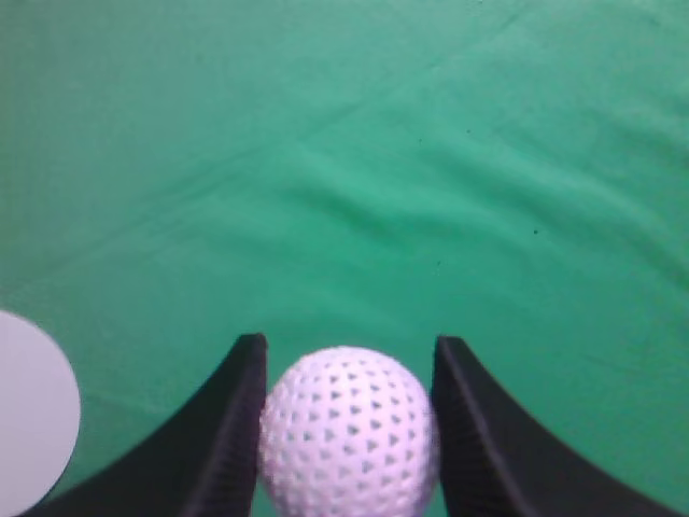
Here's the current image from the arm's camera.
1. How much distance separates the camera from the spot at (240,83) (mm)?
264 mm.
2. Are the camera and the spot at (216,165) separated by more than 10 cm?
Yes.
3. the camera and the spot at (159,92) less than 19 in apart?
Yes.
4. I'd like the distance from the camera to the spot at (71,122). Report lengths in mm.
252 mm.
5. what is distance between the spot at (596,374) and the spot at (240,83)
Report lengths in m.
0.220 m.
